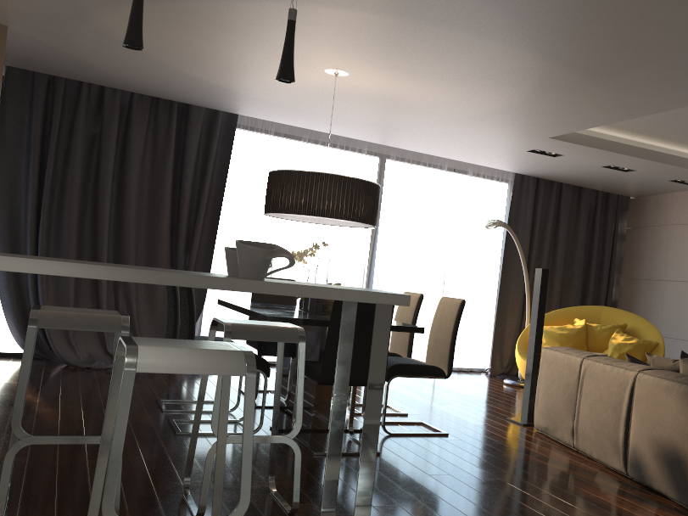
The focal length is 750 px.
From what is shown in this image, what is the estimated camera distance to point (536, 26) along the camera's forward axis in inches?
156

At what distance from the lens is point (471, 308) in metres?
9.27

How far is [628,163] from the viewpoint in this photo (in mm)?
7385

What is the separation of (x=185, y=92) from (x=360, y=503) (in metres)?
5.01

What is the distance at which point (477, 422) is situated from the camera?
229 inches

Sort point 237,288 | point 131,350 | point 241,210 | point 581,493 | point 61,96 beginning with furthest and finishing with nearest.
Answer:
point 241,210 > point 61,96 > point 581,493 > point 237,288 > point 131,350

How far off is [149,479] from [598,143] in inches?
201

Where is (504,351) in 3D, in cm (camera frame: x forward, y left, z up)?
(903, -197, -116)

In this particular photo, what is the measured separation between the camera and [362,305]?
14.4 ft

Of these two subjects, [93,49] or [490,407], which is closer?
[93,49]

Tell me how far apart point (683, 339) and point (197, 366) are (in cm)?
773

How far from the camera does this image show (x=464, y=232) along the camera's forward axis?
29.9 feet

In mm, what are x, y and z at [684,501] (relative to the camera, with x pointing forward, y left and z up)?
(3700, -1771, -1280)

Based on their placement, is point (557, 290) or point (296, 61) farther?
point (557, 290)

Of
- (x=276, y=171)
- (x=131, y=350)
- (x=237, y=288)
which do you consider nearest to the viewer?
(x=131, y=350)

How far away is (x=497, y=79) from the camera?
16.6 feet

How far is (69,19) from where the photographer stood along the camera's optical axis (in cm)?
510

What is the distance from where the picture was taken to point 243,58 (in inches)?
214

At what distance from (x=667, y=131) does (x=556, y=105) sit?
5.78ft

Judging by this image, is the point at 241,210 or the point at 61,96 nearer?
the point at 61,96

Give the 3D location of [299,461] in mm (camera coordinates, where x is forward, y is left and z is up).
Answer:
(3223, 184, -864)

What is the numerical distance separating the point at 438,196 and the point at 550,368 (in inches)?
154

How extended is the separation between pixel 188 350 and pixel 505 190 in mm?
7756
